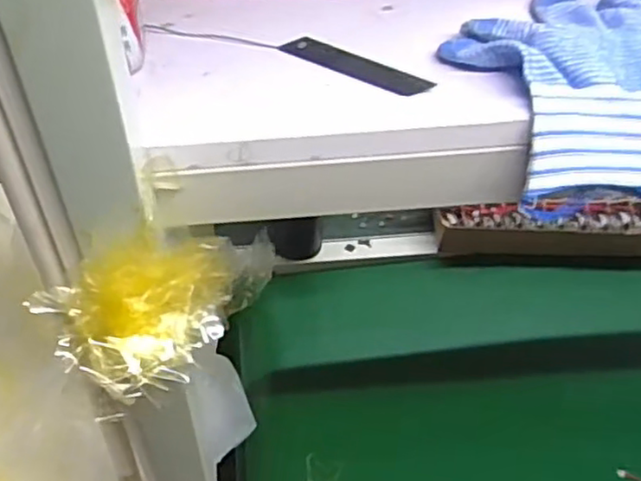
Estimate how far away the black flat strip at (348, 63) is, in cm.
39.2
